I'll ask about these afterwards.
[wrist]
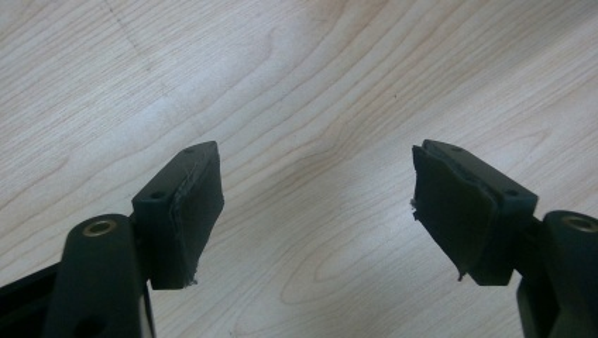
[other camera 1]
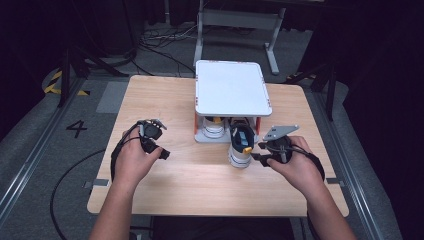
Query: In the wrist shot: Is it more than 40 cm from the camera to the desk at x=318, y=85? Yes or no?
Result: no
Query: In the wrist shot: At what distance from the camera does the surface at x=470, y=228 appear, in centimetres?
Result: 8.0 cm
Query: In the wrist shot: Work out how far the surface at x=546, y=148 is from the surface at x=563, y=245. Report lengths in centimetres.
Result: 14.1 cm
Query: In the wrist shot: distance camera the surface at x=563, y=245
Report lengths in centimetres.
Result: 6.2 cm
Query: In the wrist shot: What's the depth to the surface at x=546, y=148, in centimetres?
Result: 17.1 cm
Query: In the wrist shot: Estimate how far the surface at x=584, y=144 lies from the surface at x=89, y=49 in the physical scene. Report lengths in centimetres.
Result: 28.5 cm
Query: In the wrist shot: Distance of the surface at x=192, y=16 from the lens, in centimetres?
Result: 17.4 cm
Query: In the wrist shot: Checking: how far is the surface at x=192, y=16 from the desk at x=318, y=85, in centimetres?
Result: 8.2 cm
